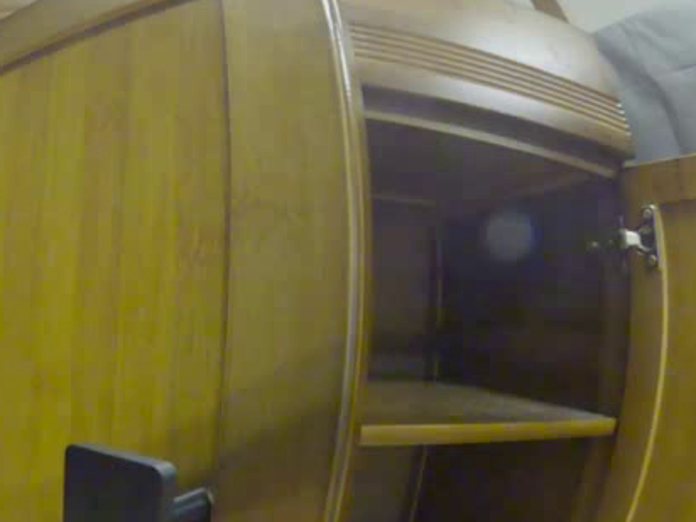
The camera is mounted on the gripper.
Are the camera and the spot at pixel column 98, row 340 separated by more than 7 centimeters?
(A) No
(B) Yes
(B)

depth of the shoe cabinet near column 85, row 247
(A) 12 centimeters
(B) 5 centimeters
(A)

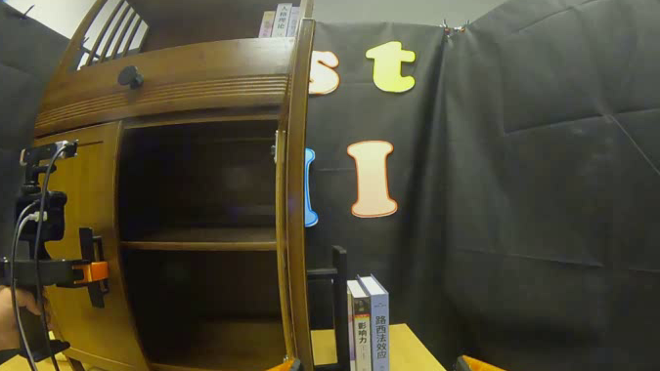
Are the camera and the spot at pixel column 213, row 303 separated by more than 40 centimeters?
(A) Yes
(B) No
(A)

depth of the spot at pixel column 376, row 230
(A) 258 centimeters
(B) 178 centimeters
(C) 124 centimeters
(C)

